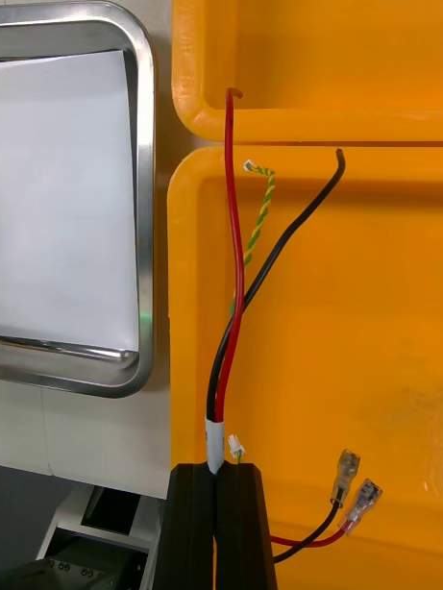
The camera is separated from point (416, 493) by 11.2 inches.
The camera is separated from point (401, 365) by 10.4 inches.
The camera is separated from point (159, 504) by 24.4 inches.
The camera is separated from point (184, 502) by 3.5 inches.
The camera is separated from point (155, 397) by 12.3 inches.
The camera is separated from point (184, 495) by 3.6 inches.
